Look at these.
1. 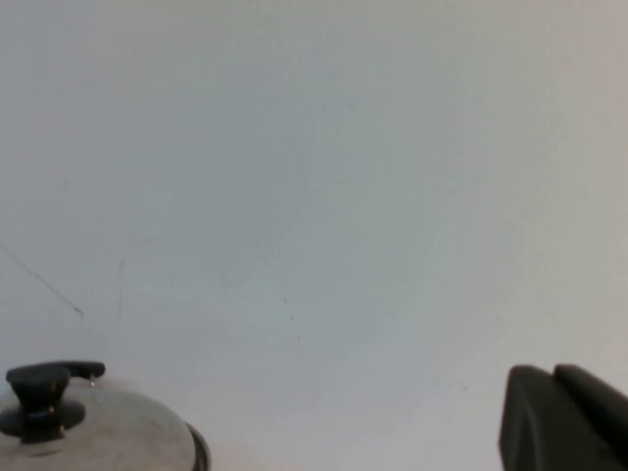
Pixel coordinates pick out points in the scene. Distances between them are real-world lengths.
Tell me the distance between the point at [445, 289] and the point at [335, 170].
15 cm
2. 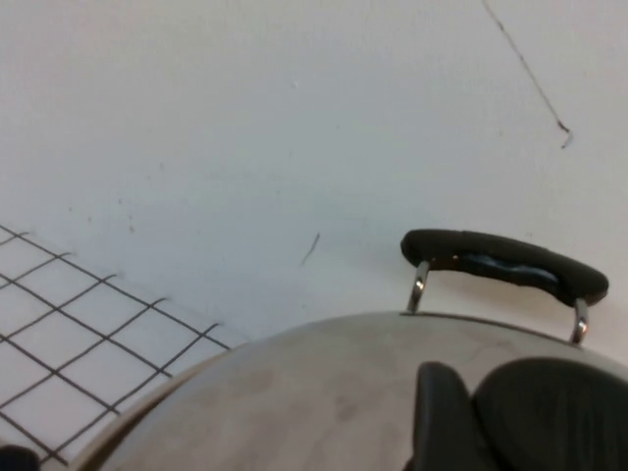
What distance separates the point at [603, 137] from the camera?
22 cm
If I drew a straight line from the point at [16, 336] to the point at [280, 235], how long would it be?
21 cm
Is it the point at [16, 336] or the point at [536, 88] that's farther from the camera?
The point at [16, 336]
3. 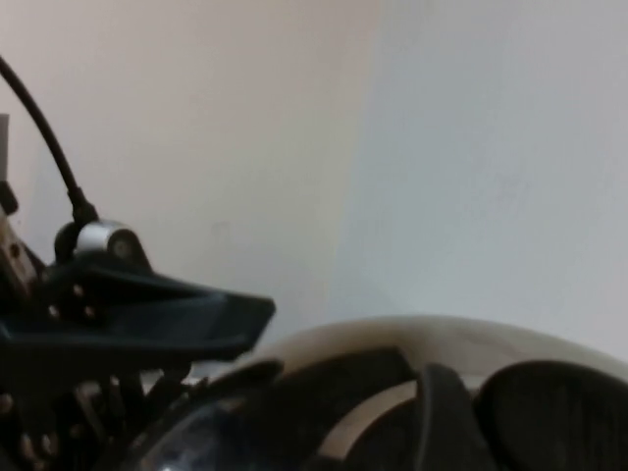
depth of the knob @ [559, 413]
11 cm
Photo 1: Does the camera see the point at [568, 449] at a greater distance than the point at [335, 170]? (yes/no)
No
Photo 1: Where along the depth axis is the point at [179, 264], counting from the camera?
53 cm
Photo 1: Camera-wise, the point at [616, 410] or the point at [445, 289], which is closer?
The point at [616, 410]
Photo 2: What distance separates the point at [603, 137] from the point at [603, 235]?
4 cm
